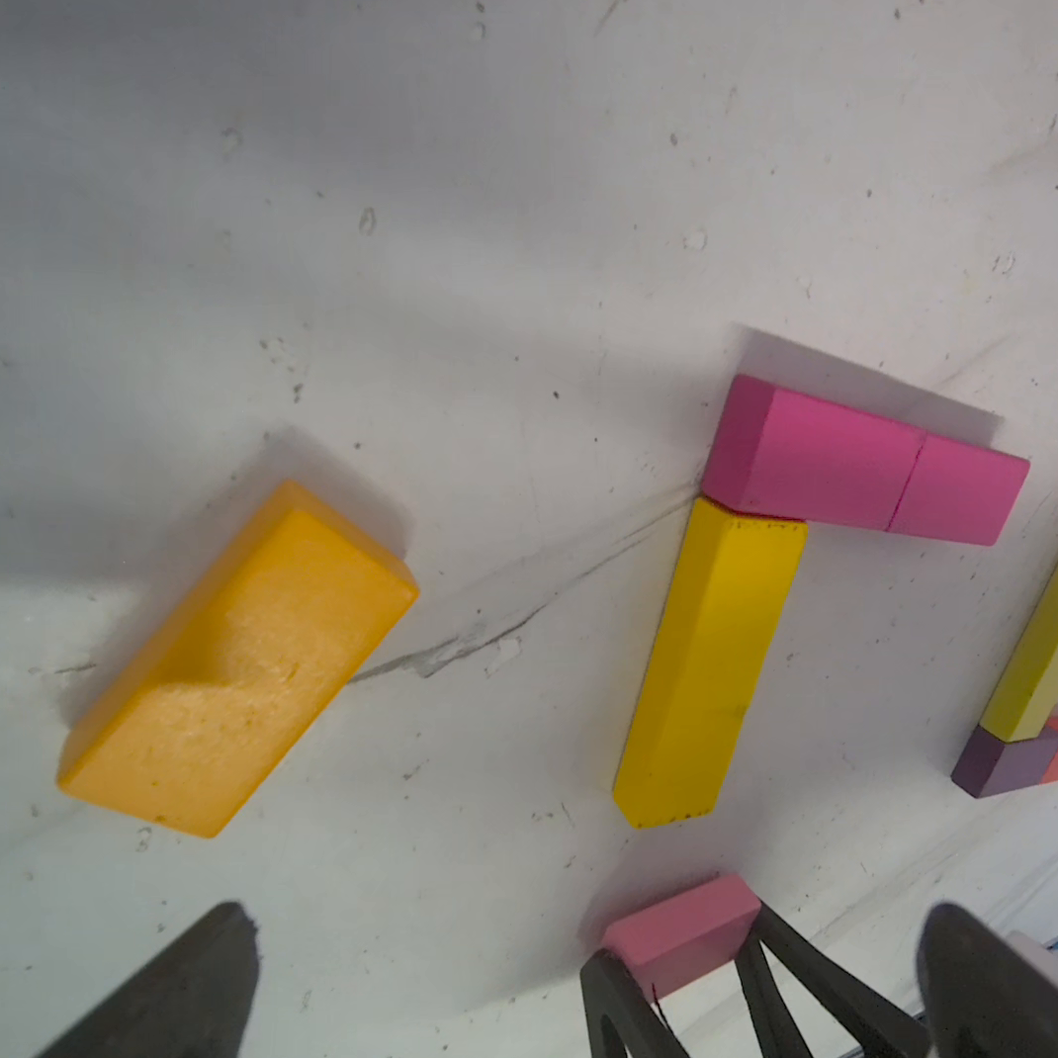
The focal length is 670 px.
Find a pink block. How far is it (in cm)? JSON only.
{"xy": [679, 936], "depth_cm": 22.2}
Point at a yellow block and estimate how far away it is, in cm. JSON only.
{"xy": [739, 562], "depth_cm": 16.6}
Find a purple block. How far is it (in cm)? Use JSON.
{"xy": [996, 767], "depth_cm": 29.8}
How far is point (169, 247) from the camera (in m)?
0.099
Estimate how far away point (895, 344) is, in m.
0.180
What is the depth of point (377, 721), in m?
0.149
